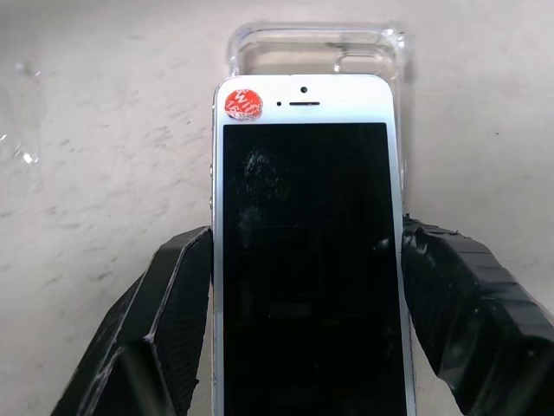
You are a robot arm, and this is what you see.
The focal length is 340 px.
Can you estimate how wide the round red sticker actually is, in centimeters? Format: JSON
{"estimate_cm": 1.1}

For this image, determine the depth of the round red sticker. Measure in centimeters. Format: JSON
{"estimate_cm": 10.4}

